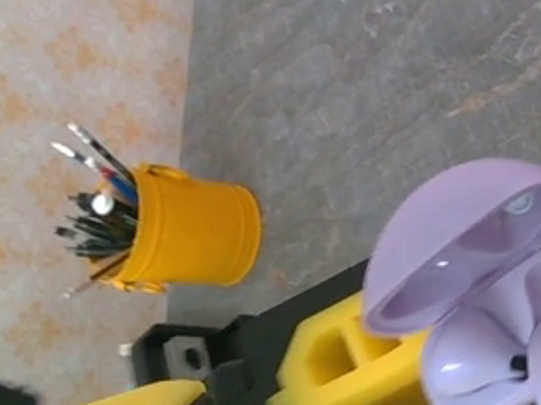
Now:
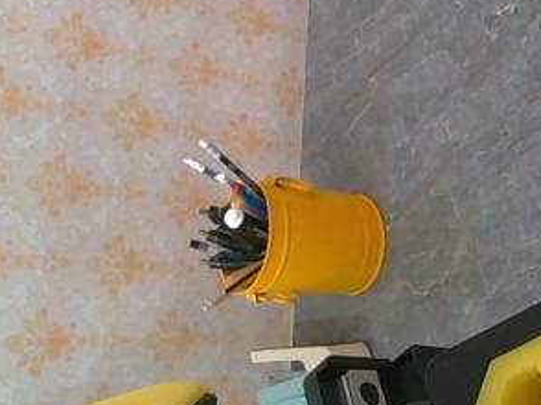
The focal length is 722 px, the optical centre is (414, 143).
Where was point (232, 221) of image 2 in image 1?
[101, 207]
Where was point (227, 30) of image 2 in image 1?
[107, 15]
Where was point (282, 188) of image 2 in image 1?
[156, 176]
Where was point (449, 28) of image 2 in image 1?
[332, 24]
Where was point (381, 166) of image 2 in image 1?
[260, 158]
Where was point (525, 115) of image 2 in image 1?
[399, 110]
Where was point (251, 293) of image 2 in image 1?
[119, 282]
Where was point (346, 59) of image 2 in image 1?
[230, 51]
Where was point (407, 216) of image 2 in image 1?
[283, 207]
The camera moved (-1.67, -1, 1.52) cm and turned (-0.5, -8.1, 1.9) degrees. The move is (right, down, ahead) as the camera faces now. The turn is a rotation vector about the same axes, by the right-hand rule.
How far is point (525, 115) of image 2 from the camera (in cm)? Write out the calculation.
Match in image 1: (399, 110)
Lens distortion: small
With the camera's turn undone = (399, 110) rotated by (0.5, 8.1, -1.9) degrees = (500, 102)
Disparity in x = 500 - 525 = -25 px
Pixels from centre = 500 - 414 = 86 px
Depth = (focal length * move right - pixels from centre * move ahead) / disparity = (722 * (-1.67) - 86 * 1.52) / (-25) = (-1205.74 - 130.72) / (-25) = -1336.46 / (-25) = 53.5 cm
